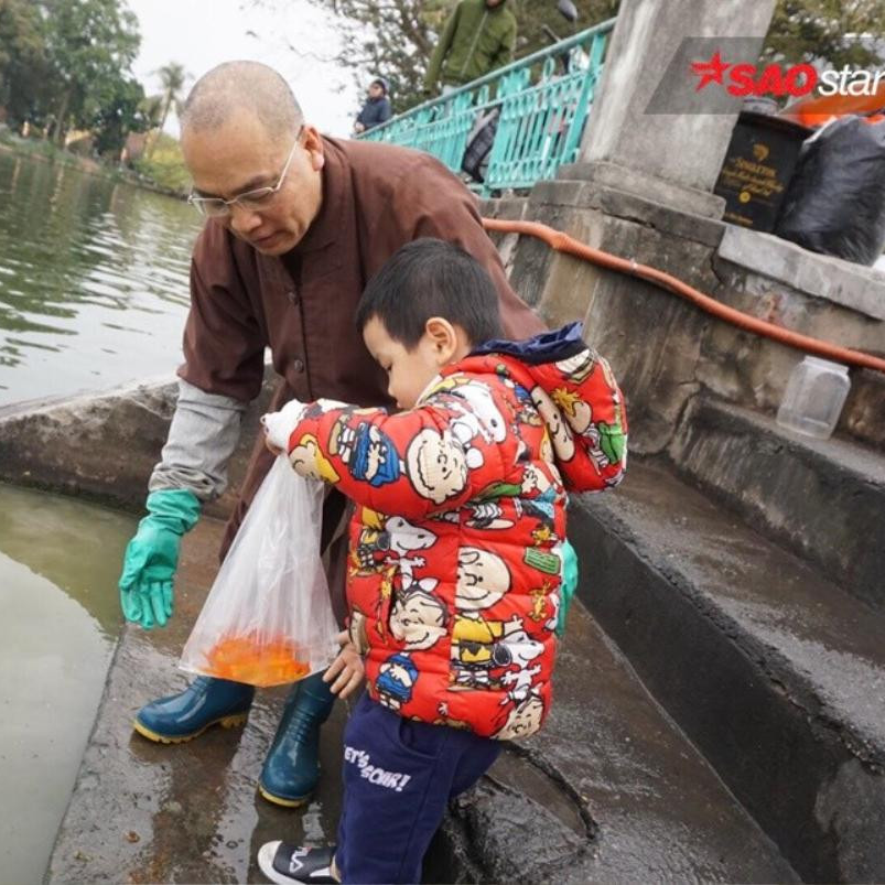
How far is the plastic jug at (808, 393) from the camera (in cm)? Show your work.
Endpoints: (827, 360), (800, 433)
Actual size: about 30.5 cm
Apparent size = sqrt((827 - 800)^2 + (433 - 360)^2) = 78 px
Focal length: about 890 px
Distance from the camera = focal length * actual size / apparent size = 890 * 30.5 / 78 = 348.0 cm
